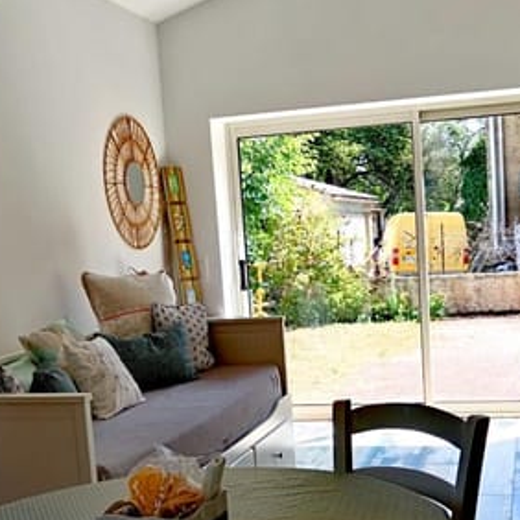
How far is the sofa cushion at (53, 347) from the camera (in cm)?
357.4
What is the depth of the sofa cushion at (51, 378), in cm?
325.6
